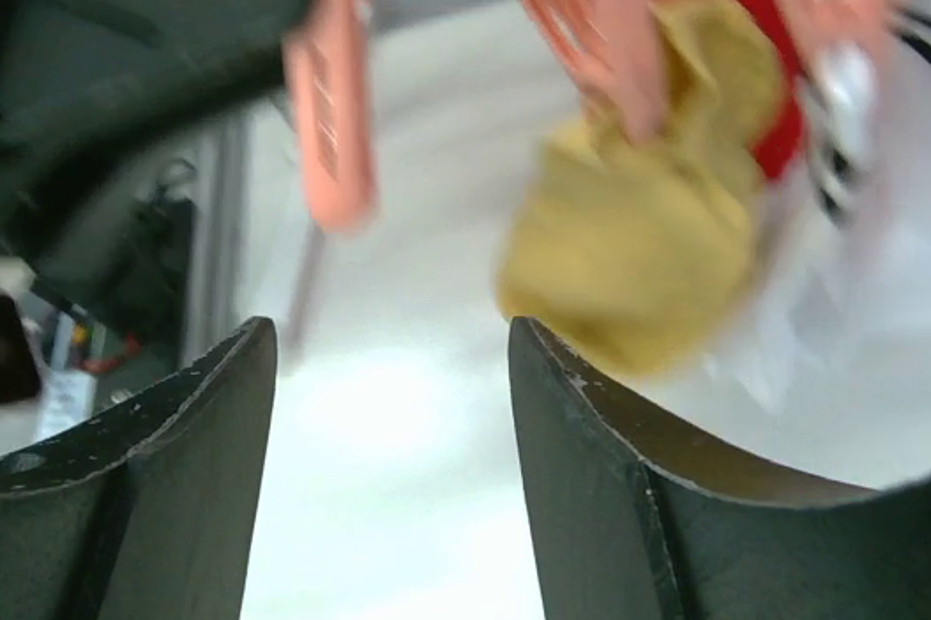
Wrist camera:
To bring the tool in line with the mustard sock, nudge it right.
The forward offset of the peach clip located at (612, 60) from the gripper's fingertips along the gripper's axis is 8 cm.
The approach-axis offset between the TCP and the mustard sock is 6 cm.
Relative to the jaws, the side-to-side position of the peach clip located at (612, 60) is 6 cm to the right.
